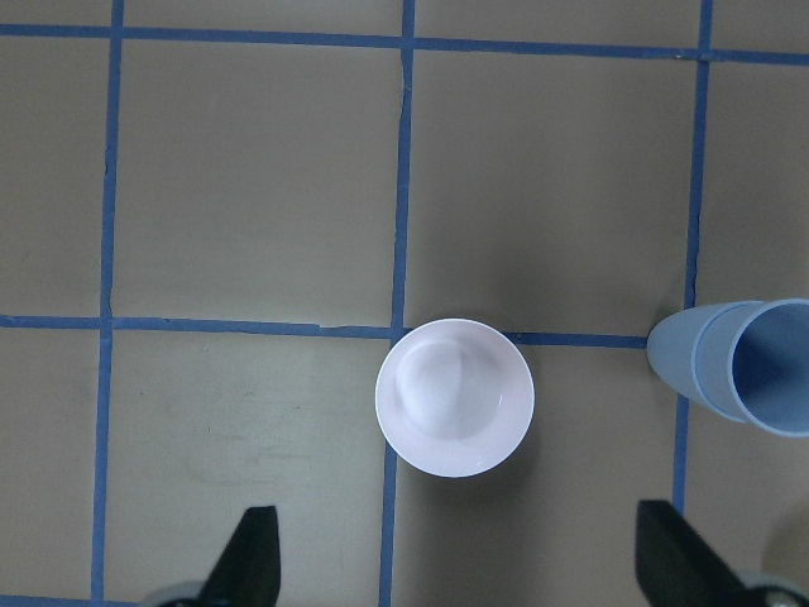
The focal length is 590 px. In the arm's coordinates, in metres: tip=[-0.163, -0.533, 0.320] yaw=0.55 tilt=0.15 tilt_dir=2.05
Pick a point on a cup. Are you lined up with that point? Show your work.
Cup: pixel (726, 378)
Where the gripper would land: (423, 388)
Offset right in the picture: about 0.174 m
Offset up in the picture: about 0.016 m
Picture right, in the arm's axes = (cos(yaw), sin(yaw)) = (cos(0.55), sin(0.55)) = (0.853, 0.523)
Picture up, in the arm's axes = (-sin(yaw), cos(yaw)) = (-0.523, 0.853)
Move = offset right * picture right + offset up * picture up = 0.174 * (0.853, 0.523) + 0.016 * (-0.523, 0.853) = (0.140, 0.105) m
Goal = tip + move = (-0.163, -0.533) + (0.140, 0.105) = (-0.023, -0.428) m
Distance to move = sqrt(0.140^2 + 0.105^2) = 0.175 m
Lined up (within 0.02 m)? 0.175 >= 0.02, so no
